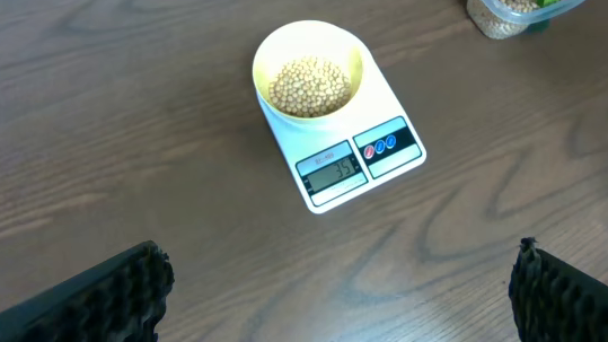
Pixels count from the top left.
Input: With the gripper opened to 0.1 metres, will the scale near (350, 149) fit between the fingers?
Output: No.
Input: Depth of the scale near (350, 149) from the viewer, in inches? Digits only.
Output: 16.7
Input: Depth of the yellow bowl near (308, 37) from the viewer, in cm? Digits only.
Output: 41.5
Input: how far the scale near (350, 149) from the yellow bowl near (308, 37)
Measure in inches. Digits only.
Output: 5.3
